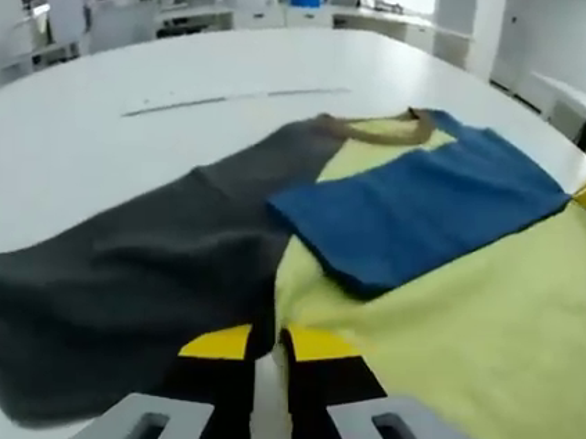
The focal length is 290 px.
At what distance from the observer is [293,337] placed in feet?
0.36

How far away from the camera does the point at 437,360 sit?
0.12 metres

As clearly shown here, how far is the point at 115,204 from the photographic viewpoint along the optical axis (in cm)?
18.0

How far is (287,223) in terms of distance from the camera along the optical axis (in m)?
0.17

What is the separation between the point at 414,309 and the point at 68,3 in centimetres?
244.3

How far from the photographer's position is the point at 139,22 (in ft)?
3.96

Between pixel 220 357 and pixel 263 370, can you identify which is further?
pixel 263 370

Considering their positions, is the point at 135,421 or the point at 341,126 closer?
the point at 135,421

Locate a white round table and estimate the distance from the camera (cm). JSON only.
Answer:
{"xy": [21, 155], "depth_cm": 22.7}

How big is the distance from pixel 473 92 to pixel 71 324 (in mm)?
650

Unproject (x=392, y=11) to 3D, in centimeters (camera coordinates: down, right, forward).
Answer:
(-295.3, 152.9, 331.2)

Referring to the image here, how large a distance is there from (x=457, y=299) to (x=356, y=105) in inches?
10.12

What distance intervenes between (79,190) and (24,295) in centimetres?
11.2

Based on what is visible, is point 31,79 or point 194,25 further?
point 194,25

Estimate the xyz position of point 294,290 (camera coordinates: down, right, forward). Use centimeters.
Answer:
(3.3, 0.1, 13.3)

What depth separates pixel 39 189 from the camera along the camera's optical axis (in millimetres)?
187

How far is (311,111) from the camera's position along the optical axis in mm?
302

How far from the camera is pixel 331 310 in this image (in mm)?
130
